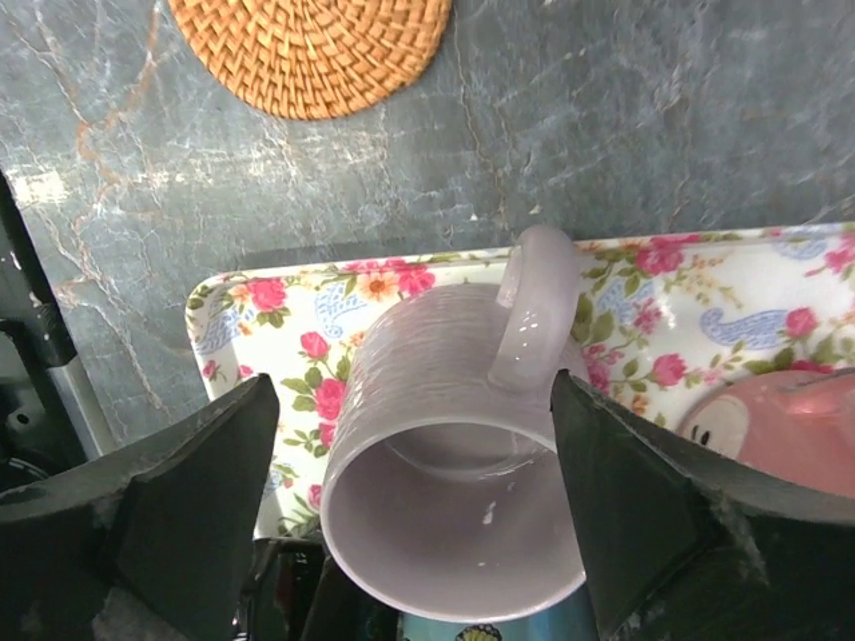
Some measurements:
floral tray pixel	[711, 287]
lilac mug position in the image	[450, 454]
